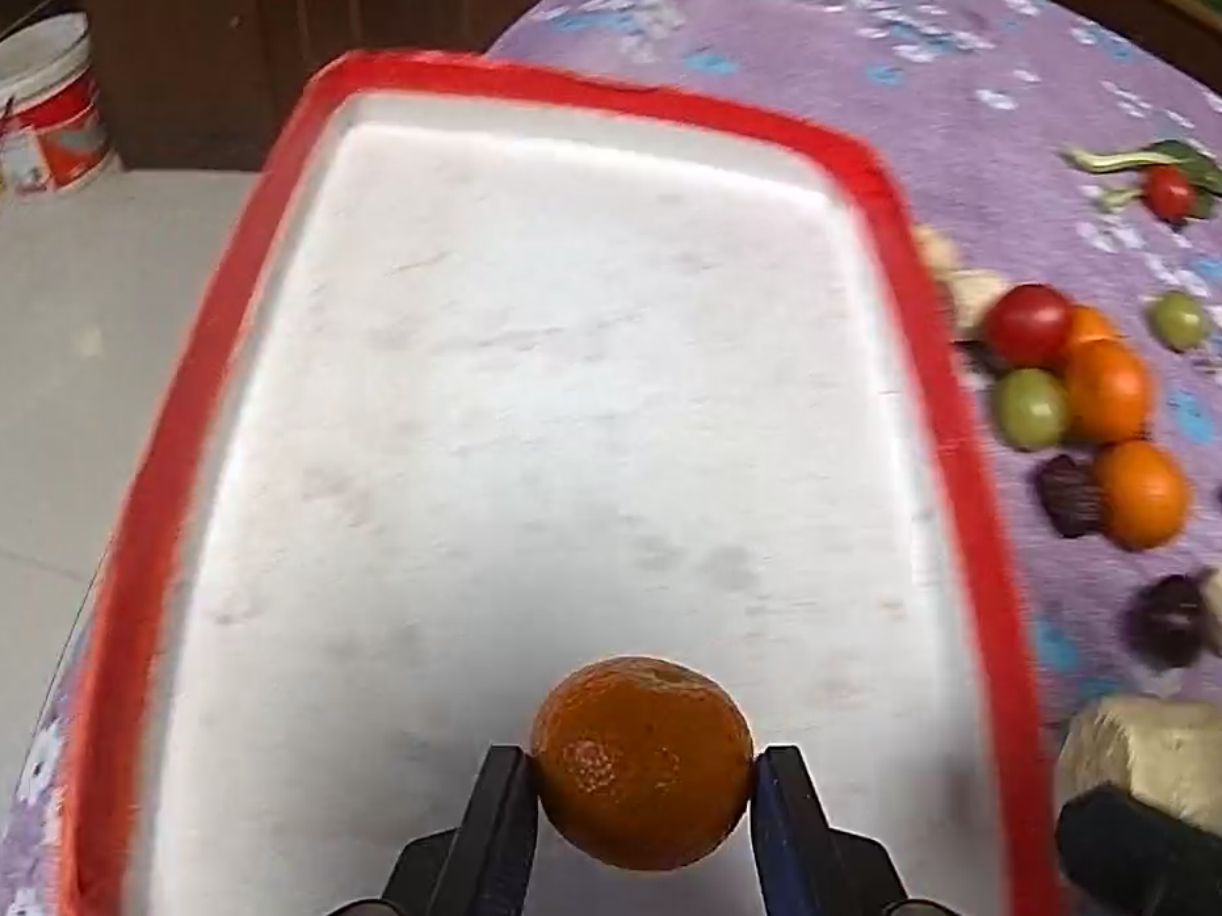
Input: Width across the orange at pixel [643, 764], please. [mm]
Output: Maybe 33 millimeters.
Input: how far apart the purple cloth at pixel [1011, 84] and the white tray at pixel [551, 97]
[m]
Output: About 0.337 meters, straight-line.
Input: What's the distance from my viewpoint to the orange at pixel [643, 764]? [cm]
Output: 11.1 centimeters from the camera.
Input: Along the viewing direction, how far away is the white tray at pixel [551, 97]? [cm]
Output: Estimated at 25.6 centimeters.
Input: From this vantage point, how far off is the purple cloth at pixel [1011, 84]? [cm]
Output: Depth: 40.9 centimeters.
